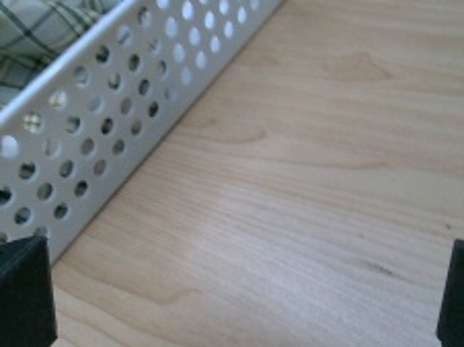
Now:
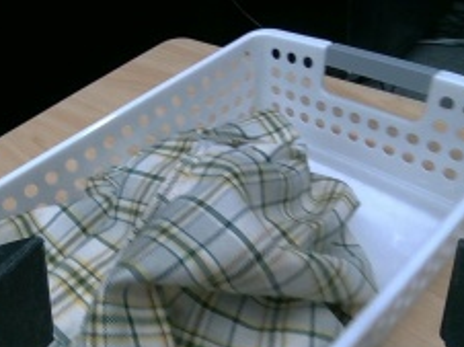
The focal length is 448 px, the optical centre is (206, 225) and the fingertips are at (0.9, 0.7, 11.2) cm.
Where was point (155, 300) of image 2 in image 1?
out of view
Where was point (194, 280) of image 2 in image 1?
out of view
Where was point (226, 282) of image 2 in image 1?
out of view
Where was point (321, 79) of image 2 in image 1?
out of view
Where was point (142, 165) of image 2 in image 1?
out of view
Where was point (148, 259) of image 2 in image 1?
out of view
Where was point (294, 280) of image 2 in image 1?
[43, 23]
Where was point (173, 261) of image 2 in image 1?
out of view
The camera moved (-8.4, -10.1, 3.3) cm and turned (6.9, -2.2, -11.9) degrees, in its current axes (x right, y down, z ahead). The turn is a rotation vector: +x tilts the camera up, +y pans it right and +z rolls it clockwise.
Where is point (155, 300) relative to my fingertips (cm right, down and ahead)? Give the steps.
In image 1: out of view, so can't triangulate
Depth ~ 17.3 cm
Right of the camera = (x - centre x) * depth / focal length = (155 - 206) * 17.3 / 448 = -2.0 cm
Down from the camera = (y - centre y) * depth / focal length = (300 - 225) * 17.3 / 448 = 2.9 cm
Offset = (right, down, depth) - fingertips = (-2.0, 2.9, 17.3) - (0.9, 0.7, 11.2) = (-2.9, 2.2, 6.1) cm
If I closed now, would that point be between the fingertips? no
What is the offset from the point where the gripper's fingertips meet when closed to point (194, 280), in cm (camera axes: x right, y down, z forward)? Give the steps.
In image 1: out of view, so can't triangulate
Depth ~ 16.5 cm
Right of the camera = (x - centre x) * depth / focal length = (194 - 206) * 16.5 / 448 = -0.4 cm
Down from the camera = (y - centre y) * depth / focal length = (280 - 225) * 16.5 / 448 = 2.0 cm
Offset = (right, down, depth) - fingertips = (-0.4, 2.0, 16.5) - (0.9, 0.7, 11.2) = (-1.3, 1.3, 5.3) cm
If I closed now, would that point be between the fingertips? no
